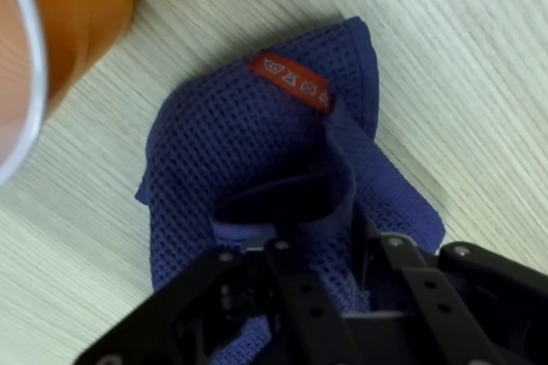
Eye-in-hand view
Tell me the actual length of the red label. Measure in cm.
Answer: 4 centimetres
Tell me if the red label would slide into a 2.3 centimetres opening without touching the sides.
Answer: yes
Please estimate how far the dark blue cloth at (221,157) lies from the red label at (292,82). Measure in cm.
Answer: 5 centimetres
